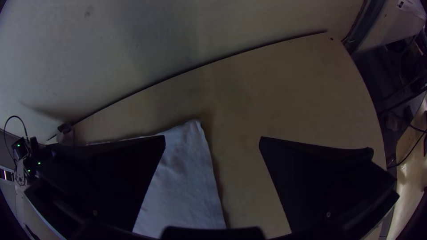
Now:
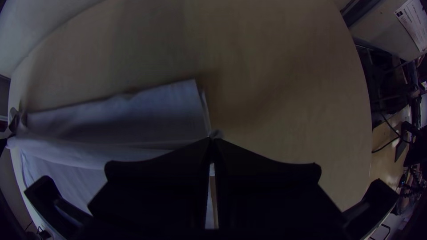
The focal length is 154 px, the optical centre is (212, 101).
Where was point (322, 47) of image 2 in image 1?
[330, 114]
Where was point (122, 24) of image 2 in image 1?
[148, 132]
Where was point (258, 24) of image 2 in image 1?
[266, 118]
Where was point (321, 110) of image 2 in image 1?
hidden
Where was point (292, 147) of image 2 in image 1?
hidden
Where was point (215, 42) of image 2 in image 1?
[231, 148]
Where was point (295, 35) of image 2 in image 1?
[302, 115]
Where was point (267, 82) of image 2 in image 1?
hidden
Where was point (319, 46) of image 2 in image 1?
[327, 115]
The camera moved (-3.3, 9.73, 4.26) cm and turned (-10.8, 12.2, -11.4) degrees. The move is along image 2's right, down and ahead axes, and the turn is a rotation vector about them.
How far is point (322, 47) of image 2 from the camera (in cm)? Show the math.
Match in image 1: (330, 114)
Lens distortion: too large to triangulate
Depth by eye ≈ 18.0 cm
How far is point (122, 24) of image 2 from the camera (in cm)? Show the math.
Match in image 1: (148, 132)
Lens distortion: too large to triangulate
Depth by eye ≈ 18.1 cm
